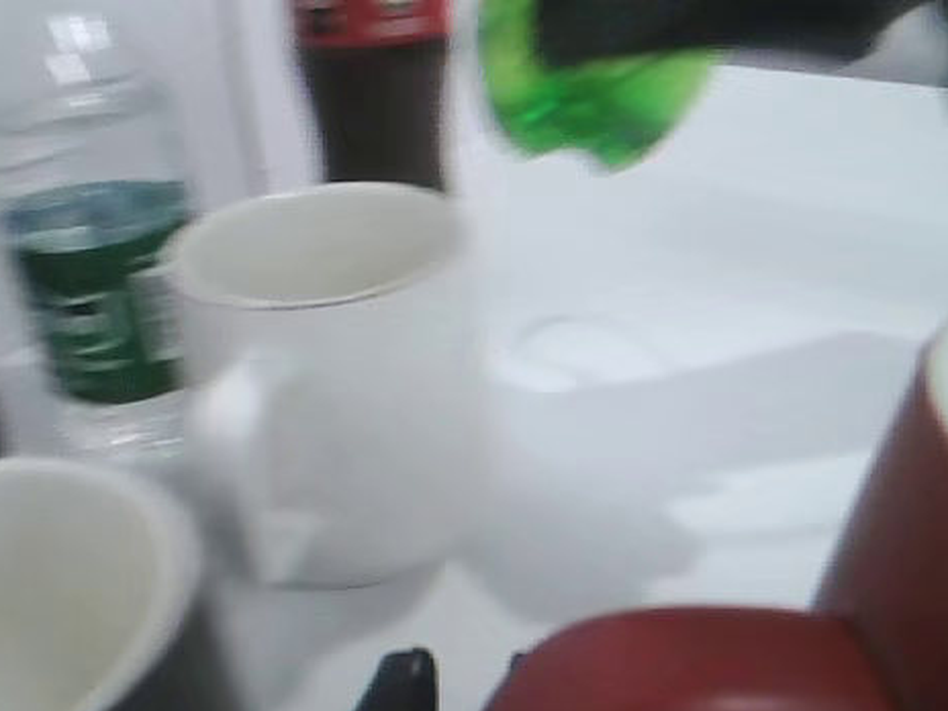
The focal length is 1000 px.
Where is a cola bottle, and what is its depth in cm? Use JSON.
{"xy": [376, 82], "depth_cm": 35.7}
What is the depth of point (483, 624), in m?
0.265
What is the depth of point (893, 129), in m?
0.563
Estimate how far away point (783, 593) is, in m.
0.267
